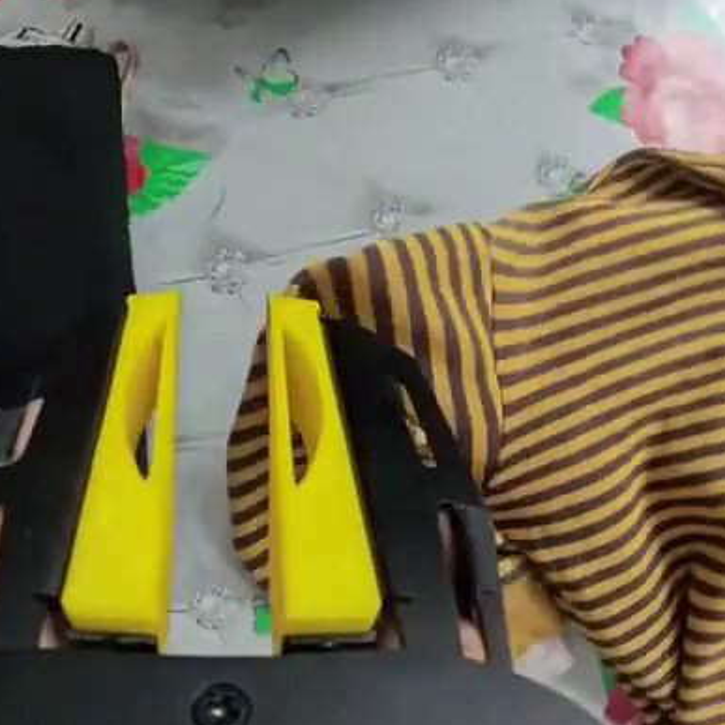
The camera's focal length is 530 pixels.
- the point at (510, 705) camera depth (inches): 2.2
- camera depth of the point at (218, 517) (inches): 13.5
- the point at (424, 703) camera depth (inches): 2.1
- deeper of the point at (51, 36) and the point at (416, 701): point at (51, 36)
